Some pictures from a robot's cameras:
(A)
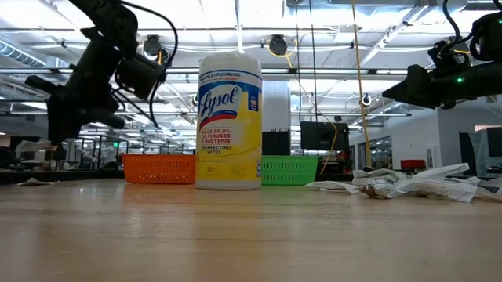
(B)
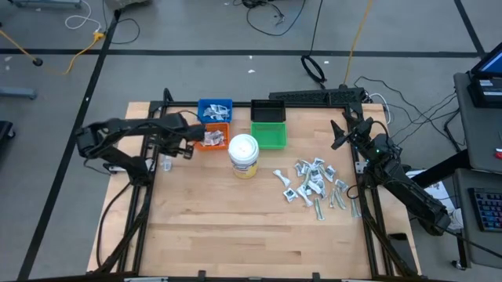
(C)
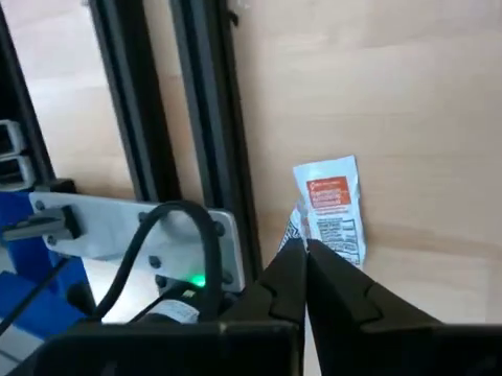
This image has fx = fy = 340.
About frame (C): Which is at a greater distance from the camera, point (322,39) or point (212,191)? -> Point (212,191).
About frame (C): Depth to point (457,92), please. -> 12.6 cm.
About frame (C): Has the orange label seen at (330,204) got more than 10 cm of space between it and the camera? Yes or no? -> Yes.
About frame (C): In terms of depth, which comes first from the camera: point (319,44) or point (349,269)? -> Point (349,269).
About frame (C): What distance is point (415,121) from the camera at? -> 13.7 cm.
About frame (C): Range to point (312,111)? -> 15.8 cm.
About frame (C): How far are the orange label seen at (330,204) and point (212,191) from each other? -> 6.2 cm.
